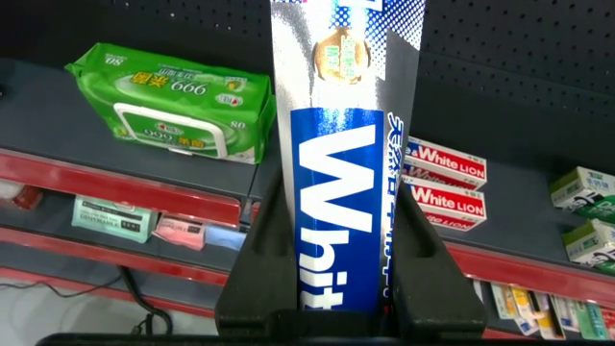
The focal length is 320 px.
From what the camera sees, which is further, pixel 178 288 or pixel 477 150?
pixel 178 288

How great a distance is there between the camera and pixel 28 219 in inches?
29.25

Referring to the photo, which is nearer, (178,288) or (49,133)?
(49,133)

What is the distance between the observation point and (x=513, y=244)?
394mm

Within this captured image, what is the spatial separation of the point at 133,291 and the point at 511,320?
3.590 feet

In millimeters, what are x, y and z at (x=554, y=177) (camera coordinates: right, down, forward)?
(376, 4, 468)

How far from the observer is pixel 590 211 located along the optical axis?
42.6 cm

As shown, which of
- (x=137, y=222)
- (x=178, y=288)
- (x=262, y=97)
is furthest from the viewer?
(x=178, y=288)

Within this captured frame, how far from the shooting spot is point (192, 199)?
383mm

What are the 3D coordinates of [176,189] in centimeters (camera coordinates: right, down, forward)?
(-15.1, 1.8, 37.6)

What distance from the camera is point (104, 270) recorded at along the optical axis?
1.062m

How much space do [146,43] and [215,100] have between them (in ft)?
0.961

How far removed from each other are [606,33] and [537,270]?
13.11 inches

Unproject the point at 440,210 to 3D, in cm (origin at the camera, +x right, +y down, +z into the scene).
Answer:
(15.8, 4.2, 36.4)

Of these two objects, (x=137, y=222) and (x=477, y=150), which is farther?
(x=137, y=222)

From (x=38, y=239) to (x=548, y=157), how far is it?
1052 mm

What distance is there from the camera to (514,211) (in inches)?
16.62

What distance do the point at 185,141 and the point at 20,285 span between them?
1.203 metres

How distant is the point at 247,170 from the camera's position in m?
0.400

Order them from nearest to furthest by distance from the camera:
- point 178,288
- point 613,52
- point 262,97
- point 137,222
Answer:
point 262,97 → point 613,52 → point 137,222 → point 178,288

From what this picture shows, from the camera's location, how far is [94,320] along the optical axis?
1.074m

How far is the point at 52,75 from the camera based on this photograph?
453 millimetres

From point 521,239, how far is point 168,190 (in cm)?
44.4
